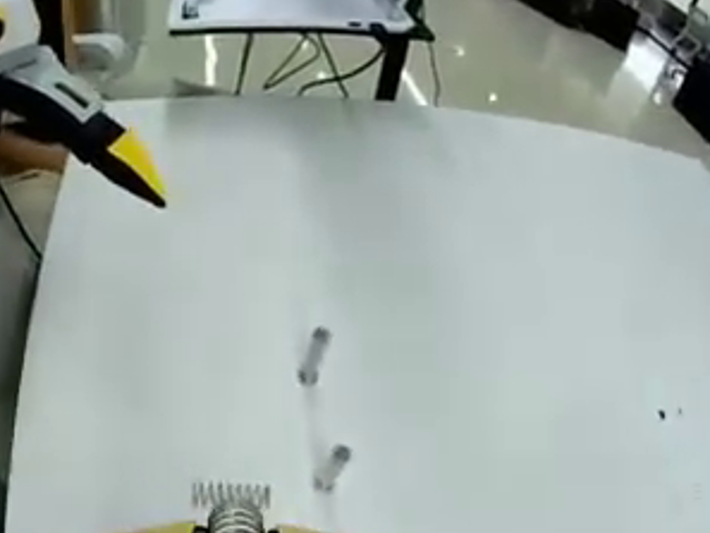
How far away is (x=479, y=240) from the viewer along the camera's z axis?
1.756 ft

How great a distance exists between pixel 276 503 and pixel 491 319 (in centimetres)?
26.0

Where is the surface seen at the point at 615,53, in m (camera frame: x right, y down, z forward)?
(2.722, -2.102, 4.287)

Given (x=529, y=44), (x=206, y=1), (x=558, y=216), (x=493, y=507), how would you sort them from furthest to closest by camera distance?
(x=529, y=44) → (x=558, y=216) → (x=206, y=1) → (x=493, y=507)

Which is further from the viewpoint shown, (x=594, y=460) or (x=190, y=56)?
(x=190, y=56)

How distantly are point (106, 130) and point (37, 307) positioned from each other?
191 millimetres

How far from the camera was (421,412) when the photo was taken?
38.3 cm

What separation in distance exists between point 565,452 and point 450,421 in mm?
114

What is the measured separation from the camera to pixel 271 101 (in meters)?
0.63

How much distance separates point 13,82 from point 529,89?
124.00 inches

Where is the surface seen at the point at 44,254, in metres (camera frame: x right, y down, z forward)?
(-0.278, -0.015, 0.397)

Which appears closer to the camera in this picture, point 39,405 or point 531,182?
point 39,405

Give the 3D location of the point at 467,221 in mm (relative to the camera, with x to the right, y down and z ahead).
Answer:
(125, -50, 550)

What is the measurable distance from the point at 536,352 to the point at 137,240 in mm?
384

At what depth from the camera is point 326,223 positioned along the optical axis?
496 millimetres

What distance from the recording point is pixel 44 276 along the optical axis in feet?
1.25

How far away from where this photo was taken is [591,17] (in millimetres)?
4276

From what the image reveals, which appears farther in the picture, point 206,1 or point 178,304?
point 206,1

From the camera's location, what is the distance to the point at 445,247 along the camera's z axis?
0.51 m

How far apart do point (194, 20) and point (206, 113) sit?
13.6cm

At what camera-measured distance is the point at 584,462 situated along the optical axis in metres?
0.39

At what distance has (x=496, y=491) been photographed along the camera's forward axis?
354mm

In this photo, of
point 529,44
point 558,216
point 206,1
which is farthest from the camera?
point 529,44
